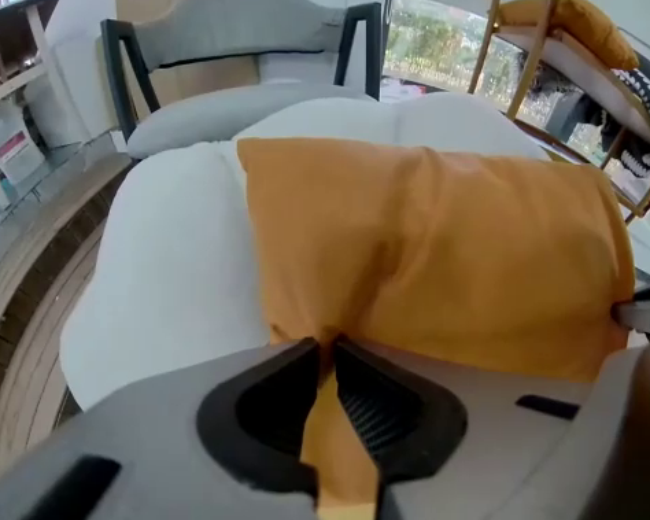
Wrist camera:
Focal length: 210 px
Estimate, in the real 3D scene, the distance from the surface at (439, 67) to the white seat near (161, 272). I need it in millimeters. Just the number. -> 1056
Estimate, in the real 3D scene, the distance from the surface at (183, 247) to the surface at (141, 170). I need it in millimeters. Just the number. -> 115
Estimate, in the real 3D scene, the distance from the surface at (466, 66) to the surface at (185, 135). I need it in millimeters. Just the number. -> 994
